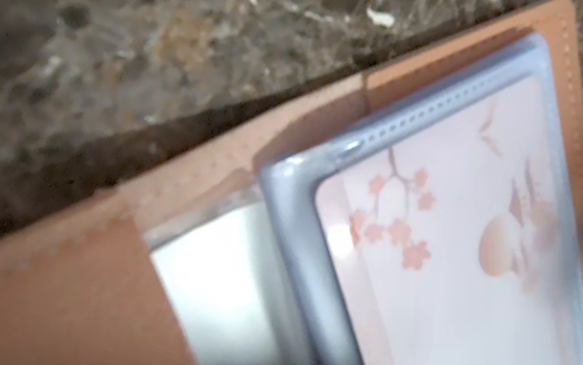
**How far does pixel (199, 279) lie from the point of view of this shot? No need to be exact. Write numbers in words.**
Seventy-eight millimetres.

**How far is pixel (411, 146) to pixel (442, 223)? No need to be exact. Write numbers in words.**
Sixteen millimetres.

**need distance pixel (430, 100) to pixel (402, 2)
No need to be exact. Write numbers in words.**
Nineteen millimetres.

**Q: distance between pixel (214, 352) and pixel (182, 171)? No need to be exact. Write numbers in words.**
Twenty-seven millimetres.

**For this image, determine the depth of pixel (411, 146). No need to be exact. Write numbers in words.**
Eighty-seven millimetres.

